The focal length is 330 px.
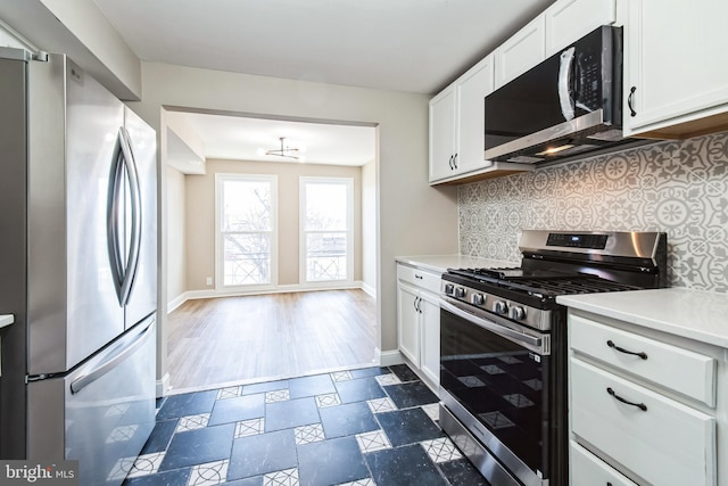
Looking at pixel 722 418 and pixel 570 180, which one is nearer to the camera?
pixel 722 418

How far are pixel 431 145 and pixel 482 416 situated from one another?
214 centimetres

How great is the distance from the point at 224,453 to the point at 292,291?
176 inches

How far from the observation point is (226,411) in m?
2.19

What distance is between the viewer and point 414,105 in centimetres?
295

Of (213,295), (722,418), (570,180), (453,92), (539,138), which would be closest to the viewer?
(722,418)

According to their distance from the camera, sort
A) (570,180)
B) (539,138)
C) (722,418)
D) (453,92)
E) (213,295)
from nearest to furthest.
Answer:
(722,418) < (539,138) < (570,180) < (453,92) < (213,295)

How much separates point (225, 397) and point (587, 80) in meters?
2.82

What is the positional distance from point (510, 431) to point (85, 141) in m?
2.13

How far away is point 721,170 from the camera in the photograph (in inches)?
50.6

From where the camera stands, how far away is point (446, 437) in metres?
1.90

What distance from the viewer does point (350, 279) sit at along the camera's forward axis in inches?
259

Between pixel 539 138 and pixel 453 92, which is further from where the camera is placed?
pixel 453 92

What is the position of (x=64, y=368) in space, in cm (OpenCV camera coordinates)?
(-107, 44, 116)

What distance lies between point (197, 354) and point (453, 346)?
2.51 meters

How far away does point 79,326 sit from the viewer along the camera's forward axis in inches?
48.5

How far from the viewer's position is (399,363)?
2934 mm

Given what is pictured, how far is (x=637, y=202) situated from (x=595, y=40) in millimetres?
773

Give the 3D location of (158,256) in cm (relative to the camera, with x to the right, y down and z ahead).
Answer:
(-153, 10, 244)

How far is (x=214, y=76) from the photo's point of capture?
2500 millimetres

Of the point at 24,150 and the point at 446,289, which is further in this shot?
the point at 446,289

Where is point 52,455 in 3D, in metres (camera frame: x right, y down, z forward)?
(-1.09, 0.75, 1.15)

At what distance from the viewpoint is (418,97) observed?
296 cm
